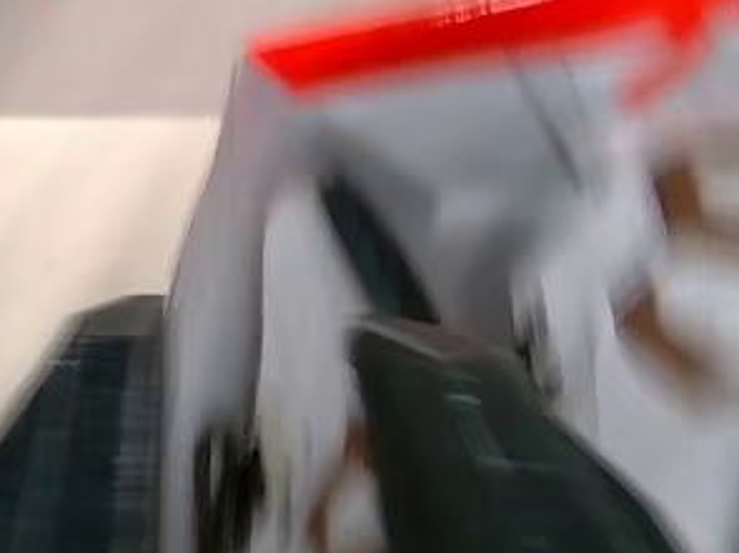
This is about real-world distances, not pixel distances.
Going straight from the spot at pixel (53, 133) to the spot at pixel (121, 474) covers 0.395 m.
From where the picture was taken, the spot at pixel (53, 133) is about 0.436 m away.
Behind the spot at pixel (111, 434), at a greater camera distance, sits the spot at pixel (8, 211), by 0.350 m.
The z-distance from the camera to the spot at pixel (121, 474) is 0.069 m.
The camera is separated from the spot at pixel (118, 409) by 0.075 m.
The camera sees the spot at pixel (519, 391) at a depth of 0.086 m.
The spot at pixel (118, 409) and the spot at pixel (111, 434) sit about 0.003 m from each other.
